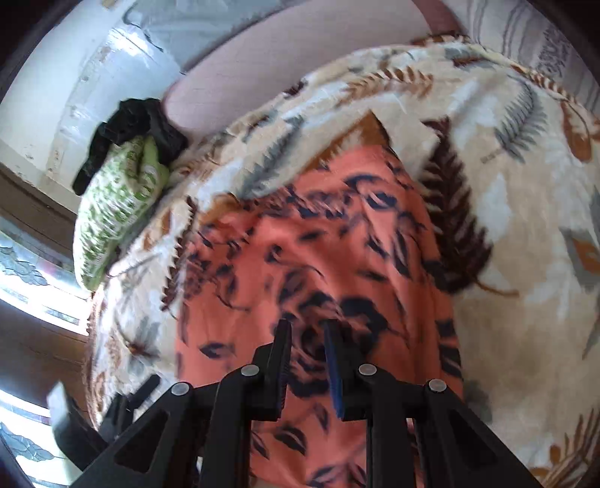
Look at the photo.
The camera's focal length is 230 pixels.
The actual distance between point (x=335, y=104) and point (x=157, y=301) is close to 43.6 cm.
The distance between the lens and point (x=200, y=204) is 36.3 cm.
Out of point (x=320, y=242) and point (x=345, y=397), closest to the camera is point (x=345, y=397).
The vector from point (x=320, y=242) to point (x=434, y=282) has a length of 8.2 cm.
